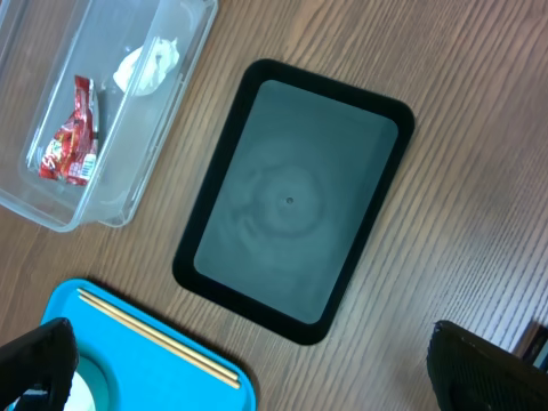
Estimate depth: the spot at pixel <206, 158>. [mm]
That's 451 mm.

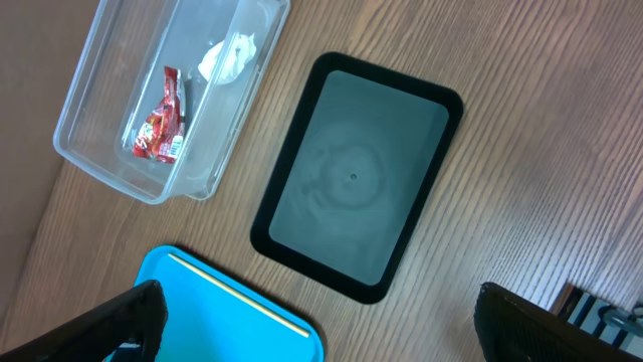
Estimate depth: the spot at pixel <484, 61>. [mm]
That's 392 mm.

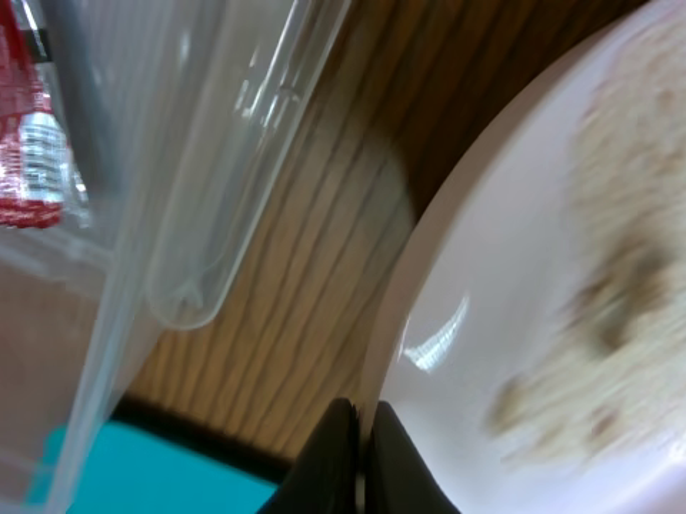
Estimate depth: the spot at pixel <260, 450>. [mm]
That's 268 mm.

